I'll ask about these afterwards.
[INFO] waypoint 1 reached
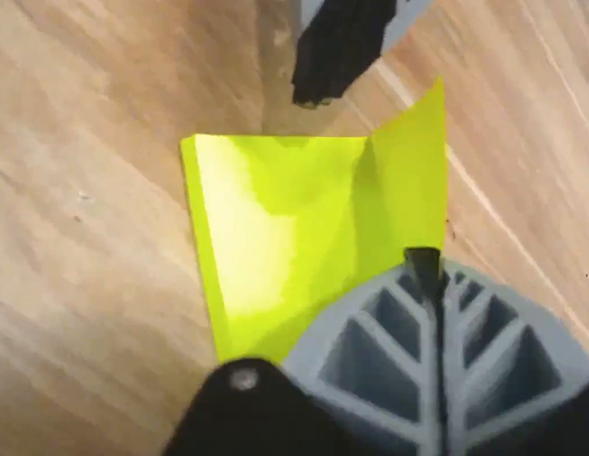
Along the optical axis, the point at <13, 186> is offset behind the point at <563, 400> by 2.9 cm.
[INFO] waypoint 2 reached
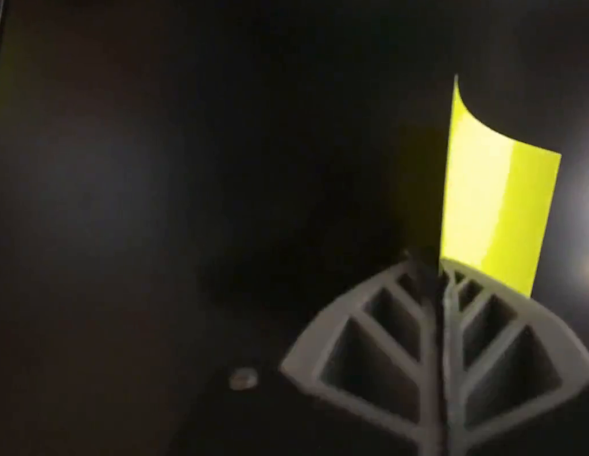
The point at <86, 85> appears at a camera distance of 16.1 cm.
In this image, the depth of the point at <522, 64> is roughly 15.1 cm.
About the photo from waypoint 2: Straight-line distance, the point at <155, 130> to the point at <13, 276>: 5.6 cm.
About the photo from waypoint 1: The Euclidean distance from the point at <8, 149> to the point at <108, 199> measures 1.9 cm.
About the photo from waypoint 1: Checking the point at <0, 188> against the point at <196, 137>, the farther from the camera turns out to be the point at <196, 137>.
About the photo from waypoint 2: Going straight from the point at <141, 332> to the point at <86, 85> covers 6.9 cm.
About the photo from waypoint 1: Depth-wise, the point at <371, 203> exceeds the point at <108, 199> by 3.0 cm.
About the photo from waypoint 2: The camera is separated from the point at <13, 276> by 16.7 cm.
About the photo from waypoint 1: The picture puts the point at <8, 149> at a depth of 9.7 cm.
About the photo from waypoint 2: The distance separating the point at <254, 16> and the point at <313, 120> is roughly 3.4 cm.
